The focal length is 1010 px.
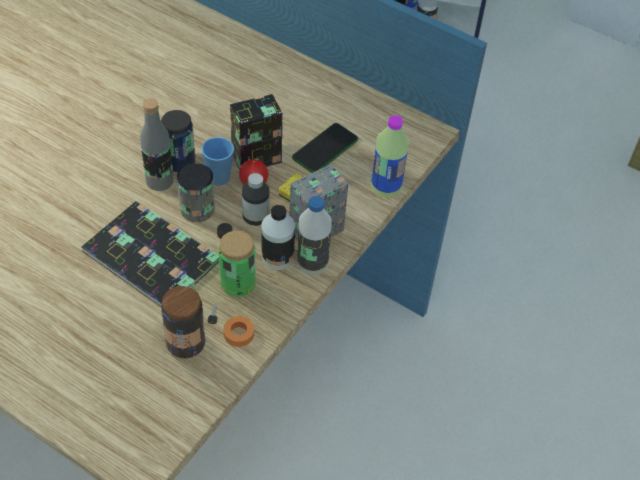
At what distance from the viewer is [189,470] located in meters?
2.59

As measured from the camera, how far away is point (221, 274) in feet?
6.46

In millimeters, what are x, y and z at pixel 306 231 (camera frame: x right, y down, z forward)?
(-26, -16, 1945)

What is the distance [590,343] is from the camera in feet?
9.46

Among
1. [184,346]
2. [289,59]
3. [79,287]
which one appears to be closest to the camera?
[184,346]

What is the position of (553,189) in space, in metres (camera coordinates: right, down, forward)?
(0.752, -0.163, 3.245)

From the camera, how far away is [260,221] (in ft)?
6.93

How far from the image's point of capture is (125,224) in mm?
2090

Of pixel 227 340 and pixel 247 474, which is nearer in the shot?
pixel 227 340

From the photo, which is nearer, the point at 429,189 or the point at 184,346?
the point at 184,346

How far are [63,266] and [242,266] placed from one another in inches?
15.19

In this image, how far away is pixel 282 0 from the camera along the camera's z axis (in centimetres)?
238.0

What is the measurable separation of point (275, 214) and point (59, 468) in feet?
3.48

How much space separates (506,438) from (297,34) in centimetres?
119.1

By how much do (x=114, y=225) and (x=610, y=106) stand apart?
2.06m

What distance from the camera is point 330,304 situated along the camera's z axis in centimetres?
292.8

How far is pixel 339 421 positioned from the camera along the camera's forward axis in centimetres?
269.3
